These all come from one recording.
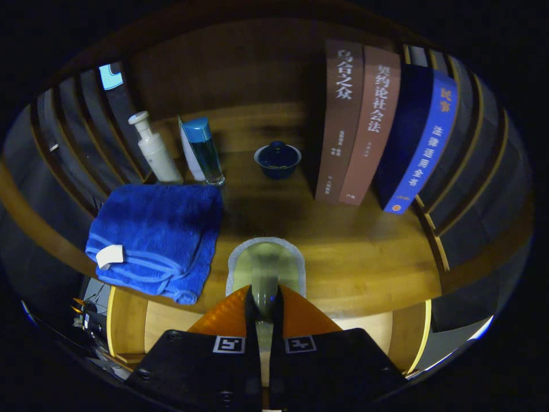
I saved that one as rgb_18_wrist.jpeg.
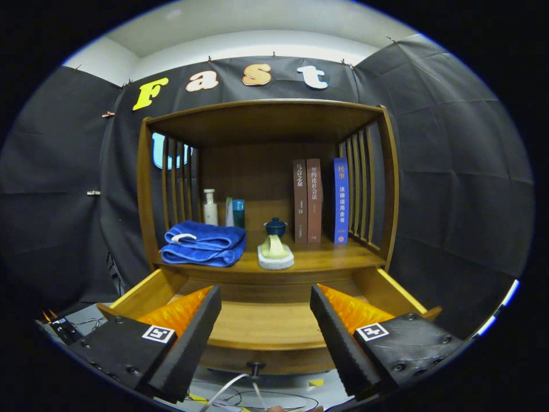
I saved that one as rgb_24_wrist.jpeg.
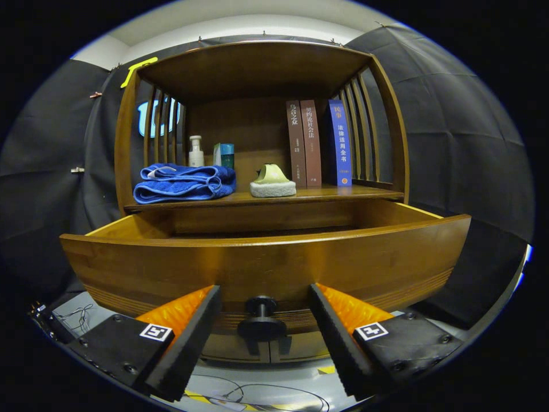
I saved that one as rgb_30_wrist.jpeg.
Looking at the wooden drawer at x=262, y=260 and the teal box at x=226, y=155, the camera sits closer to the wooden drawer.
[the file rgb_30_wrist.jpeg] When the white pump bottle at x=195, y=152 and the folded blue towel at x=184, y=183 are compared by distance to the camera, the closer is the folded blue towel.
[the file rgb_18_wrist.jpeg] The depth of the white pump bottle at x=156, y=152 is 9.9 inches.
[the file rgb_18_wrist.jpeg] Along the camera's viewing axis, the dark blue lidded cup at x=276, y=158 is 11.9 inches out.
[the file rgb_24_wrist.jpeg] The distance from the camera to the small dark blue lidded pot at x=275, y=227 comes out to 22.7 inches.
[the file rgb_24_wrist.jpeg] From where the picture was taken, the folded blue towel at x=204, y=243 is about 15.2 inches away.
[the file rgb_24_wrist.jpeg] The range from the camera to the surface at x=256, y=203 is 27.3 inches.
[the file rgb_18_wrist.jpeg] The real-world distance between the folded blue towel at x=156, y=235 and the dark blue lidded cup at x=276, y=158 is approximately 8.8 inches.
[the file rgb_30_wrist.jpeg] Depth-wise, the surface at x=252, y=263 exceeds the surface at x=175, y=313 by 1.9 inches.
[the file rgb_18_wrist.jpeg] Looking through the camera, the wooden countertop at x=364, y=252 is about 8.9 inches away.
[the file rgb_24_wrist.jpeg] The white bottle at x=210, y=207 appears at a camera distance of 22.4 inches.
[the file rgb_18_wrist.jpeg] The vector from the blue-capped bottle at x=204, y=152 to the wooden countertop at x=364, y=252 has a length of 11.2 inches.
